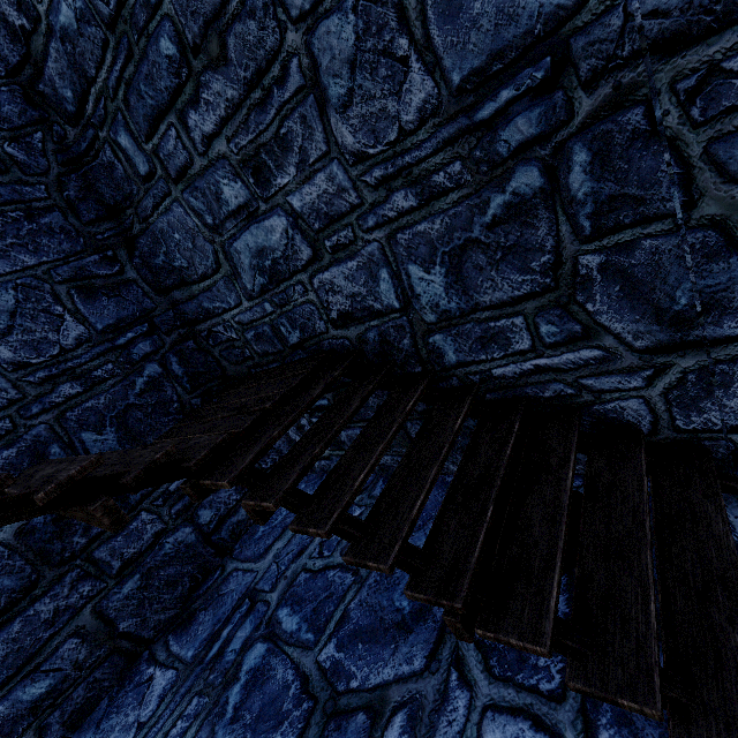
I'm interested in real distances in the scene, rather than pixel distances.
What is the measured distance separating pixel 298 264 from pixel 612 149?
7.92ft

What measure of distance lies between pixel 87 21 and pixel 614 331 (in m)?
4.80

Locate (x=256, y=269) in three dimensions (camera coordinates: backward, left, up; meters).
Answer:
(-3.66, 1.12, 0.99)

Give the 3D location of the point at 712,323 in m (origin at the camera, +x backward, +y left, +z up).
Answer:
(-2.11, -1.96, 0.26)

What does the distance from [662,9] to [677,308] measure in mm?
1425

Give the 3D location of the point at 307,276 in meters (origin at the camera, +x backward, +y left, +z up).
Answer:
(-3.39, 0.57, 0.85)

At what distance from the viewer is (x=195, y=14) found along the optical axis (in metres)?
2.61

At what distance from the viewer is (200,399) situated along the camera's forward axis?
4.67 m

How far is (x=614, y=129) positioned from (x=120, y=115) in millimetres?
4080

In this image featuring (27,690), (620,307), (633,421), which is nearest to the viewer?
(620,307)

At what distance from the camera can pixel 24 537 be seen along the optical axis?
3.29 meters

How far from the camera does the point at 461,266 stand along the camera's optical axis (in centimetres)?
264

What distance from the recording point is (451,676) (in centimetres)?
228

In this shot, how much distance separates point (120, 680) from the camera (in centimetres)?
359

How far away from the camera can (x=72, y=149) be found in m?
3.93

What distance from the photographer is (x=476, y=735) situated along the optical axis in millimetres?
1985

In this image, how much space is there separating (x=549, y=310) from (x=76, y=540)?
15.2ft

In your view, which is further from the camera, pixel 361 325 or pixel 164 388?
pixel 164 388

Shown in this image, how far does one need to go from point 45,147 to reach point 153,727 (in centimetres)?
554

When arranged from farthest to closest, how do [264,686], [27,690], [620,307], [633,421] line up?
[27,690]
[264,686]
[633,421]
[620,307]

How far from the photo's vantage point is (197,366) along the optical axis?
4.68 m

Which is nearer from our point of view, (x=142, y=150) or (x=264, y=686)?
(x=264, y=686)

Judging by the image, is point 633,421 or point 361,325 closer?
point 633,421
